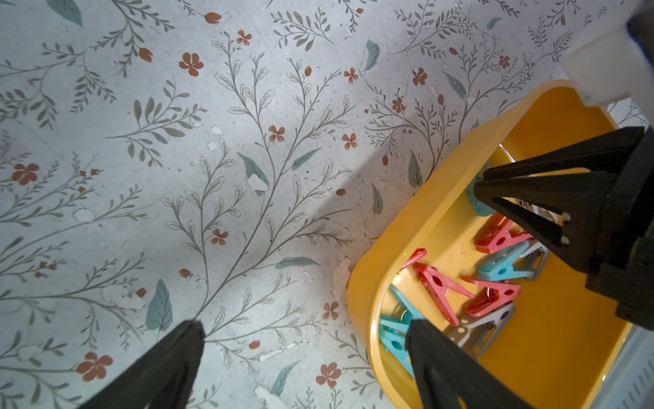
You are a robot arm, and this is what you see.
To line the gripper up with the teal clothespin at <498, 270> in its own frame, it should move 161mm to the right and 53mm down.
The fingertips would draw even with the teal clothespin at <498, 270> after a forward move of 92mm.
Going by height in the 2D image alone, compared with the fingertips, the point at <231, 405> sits lower.
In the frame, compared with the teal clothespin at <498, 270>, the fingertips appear lower.
